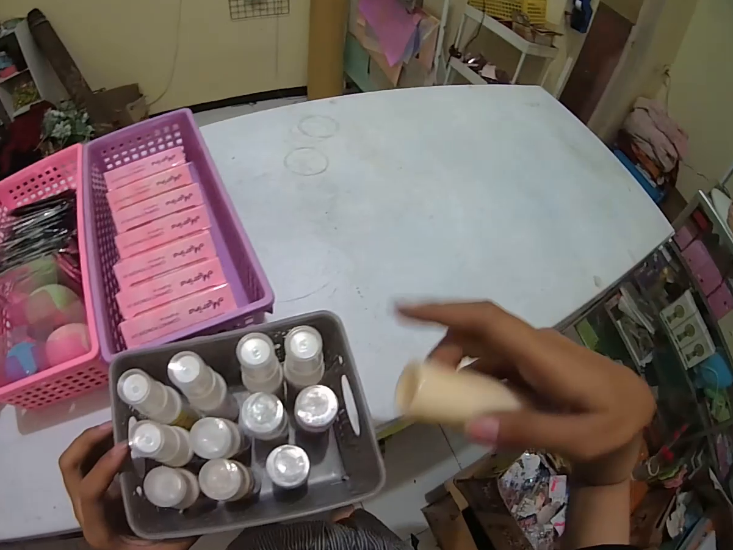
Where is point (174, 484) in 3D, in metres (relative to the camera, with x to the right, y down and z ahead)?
(-0.089, 0.102, 0.143)

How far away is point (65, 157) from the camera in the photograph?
10.83 inches

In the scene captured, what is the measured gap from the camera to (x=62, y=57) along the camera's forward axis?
1.192 m

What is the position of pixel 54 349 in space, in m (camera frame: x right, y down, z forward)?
(-0.208, 0.048, 0.185)

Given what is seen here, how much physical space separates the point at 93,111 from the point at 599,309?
2.531m

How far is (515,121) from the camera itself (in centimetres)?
53.2

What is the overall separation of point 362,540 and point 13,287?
49.2 centimetres

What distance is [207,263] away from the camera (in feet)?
0.769

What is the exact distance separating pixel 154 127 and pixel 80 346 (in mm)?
238

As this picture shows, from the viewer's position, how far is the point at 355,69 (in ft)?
6.422

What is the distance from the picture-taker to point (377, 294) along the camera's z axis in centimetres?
32.3

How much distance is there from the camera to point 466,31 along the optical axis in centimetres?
120.0

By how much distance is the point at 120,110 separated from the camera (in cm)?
150.9

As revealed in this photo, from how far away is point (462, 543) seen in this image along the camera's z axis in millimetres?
803

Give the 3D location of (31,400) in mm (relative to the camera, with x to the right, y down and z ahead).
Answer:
(-246, 93, 186)

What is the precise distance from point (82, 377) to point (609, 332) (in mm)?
1754
